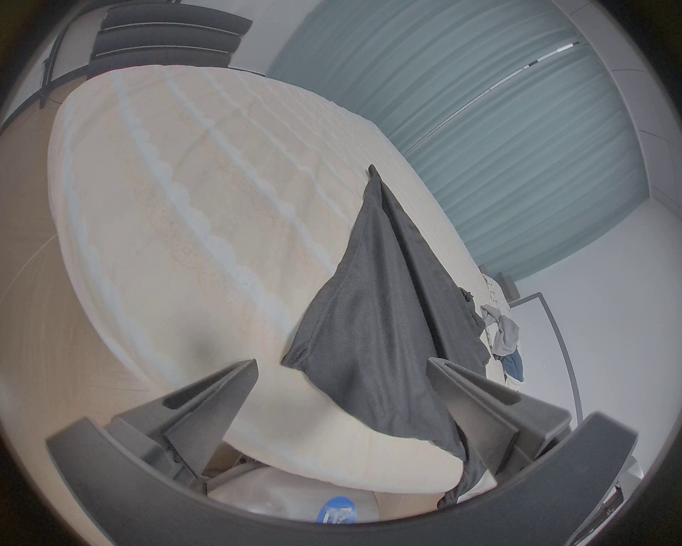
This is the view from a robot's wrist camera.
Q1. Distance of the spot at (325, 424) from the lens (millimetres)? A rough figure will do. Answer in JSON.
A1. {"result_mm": 107}

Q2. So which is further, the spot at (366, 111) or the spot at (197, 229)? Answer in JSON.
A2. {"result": "spot at (366, 111)"}

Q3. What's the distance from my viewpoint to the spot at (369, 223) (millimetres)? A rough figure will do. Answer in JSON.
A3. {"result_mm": 257}

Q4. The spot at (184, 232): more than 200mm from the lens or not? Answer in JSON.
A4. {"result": false}

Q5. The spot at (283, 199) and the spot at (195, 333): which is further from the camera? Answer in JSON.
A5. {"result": "spot at (283, 199)"}

